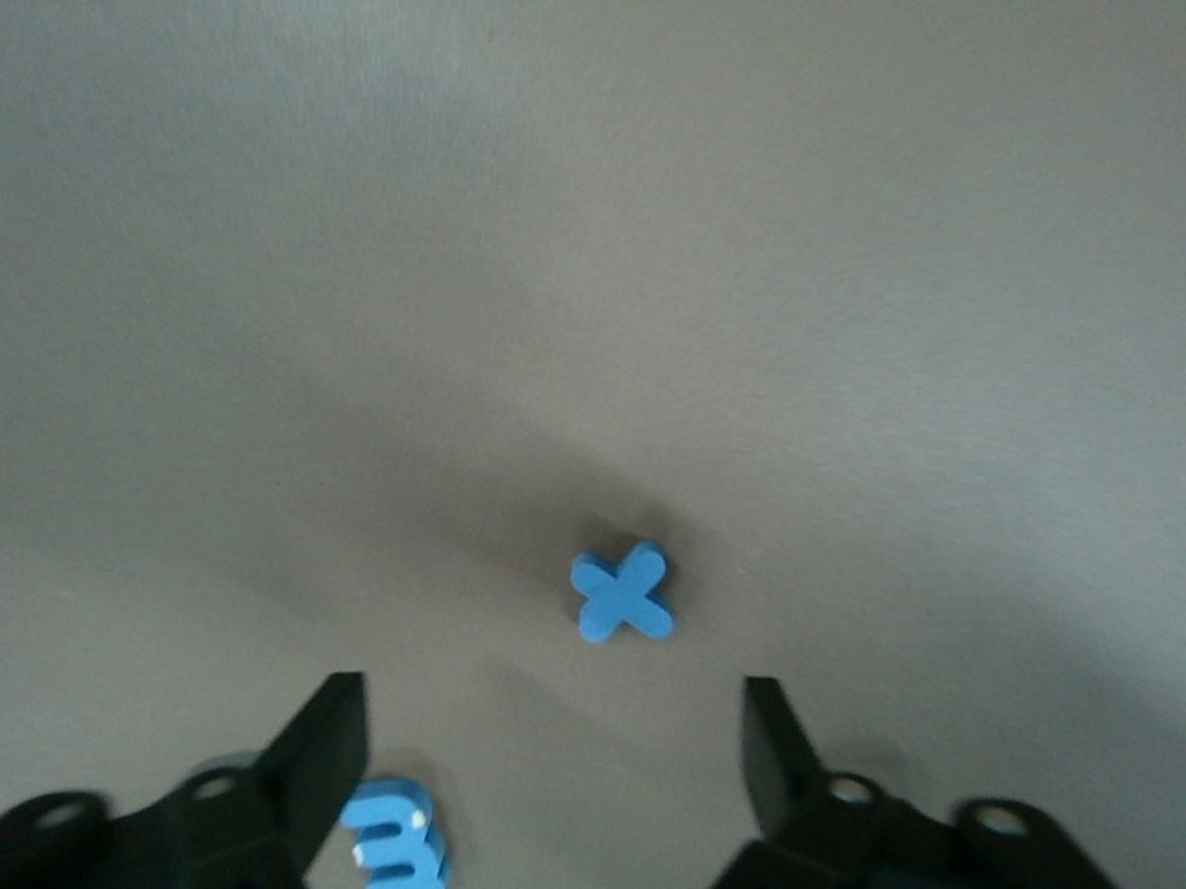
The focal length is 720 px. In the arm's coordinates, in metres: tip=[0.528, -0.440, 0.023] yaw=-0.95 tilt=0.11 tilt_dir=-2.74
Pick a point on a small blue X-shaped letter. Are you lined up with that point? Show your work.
Small blue X-shaped letter: pixel (623, 593)
Spot straight below the gripper: (563, 662)
Error right in the picture ~ 0.016 m
Error up in the picture ~ 0.023 m
Picture right, in the arm's axes = (cos(yaw), sin(yaw)) = (cos(-0.95), sin(-0.95)) = (0.582, -0.813)
Picture up, in the arm's axes = (-sin(yaw), cos(yaw)) = (0.813, 0.582)
Move = error right * picture right + error up * picture up = 0.016 * (0.582, -0.813) + 0.023 * (0.813, 0.582) = (0.028, 0.000) m
Target = tip + move = (0.528, -0.440) + (0.028, 0.000) = (0.556, -0.440) m
Distance to move = sqrt(0.028**2 + 0.000**2) = 0.028 m
Lined up (within 0.02 m)? 0.028 >= 0.02, so no
